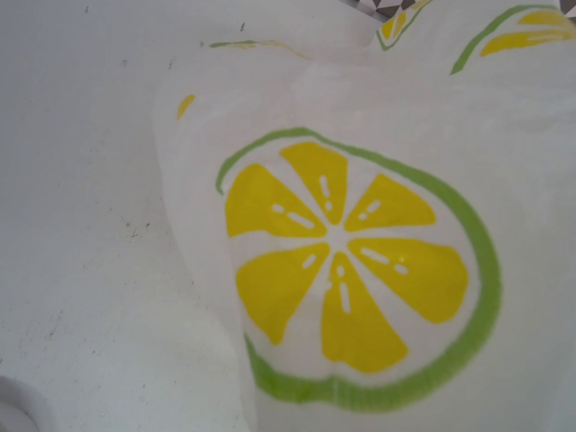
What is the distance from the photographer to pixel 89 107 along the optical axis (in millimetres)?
270

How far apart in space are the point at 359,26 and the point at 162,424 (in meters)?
0.438

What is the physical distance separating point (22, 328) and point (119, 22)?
0.274 meters

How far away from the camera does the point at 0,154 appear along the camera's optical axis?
23.9 cm

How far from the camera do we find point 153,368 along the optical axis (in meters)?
0.224

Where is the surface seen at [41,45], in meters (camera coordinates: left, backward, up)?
(0.225, -0.277, 0.144)

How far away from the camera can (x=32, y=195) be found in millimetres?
236

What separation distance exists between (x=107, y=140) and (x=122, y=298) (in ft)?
0.428

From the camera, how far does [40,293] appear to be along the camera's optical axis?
8.57 inches

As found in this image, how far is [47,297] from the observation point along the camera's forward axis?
0.218 meters

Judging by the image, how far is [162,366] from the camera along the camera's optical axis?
8.88 inches

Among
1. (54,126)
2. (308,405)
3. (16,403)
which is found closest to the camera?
(308,405)

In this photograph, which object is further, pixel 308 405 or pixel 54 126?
pixel 54 126

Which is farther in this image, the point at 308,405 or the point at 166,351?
the point at 166,351

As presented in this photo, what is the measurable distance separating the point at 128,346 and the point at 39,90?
0.728 ft

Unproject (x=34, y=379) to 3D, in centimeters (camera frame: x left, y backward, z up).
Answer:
(17.8, -20.2, -10.7)

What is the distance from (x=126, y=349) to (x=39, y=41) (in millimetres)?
272

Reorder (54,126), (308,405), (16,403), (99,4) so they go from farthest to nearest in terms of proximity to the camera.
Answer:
(99,4), (54,126), (16,403), (308,405)

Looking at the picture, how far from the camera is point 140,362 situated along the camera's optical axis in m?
0.222

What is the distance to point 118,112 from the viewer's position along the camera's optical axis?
10.84 inches

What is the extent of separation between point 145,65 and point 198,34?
68 millimetres

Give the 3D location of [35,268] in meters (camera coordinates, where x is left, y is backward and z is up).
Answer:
(0.191, -0.222, -0.038)

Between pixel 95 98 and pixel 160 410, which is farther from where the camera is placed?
pixel 95 98
